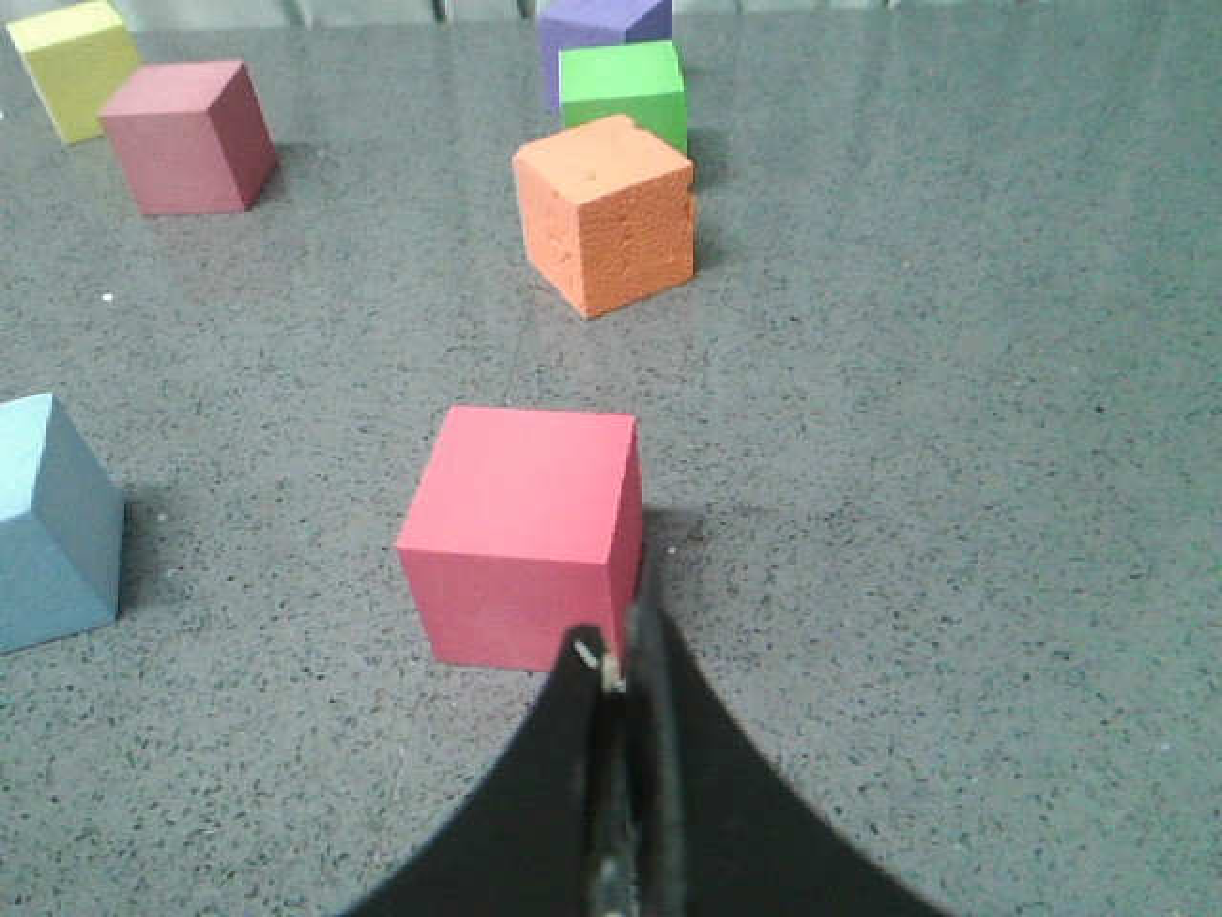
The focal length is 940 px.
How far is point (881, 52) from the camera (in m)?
0.62
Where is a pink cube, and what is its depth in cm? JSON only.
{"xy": [184, 125], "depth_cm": 49.2}
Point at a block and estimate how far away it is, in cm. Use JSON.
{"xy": [520, 539], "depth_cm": 26.6}
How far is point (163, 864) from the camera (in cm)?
26.8
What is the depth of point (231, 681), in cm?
31.0
